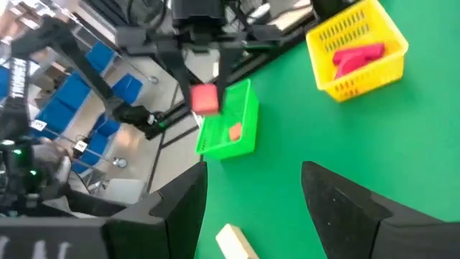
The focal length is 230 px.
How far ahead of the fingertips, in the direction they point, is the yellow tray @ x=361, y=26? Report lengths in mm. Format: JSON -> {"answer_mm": 330}
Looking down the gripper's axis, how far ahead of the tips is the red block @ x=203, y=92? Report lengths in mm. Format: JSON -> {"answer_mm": 184}
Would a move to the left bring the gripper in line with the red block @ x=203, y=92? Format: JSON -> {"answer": true}
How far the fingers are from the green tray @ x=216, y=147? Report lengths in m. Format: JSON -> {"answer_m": 0.312}
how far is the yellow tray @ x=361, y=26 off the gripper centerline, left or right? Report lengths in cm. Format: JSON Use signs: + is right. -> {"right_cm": 20.9}
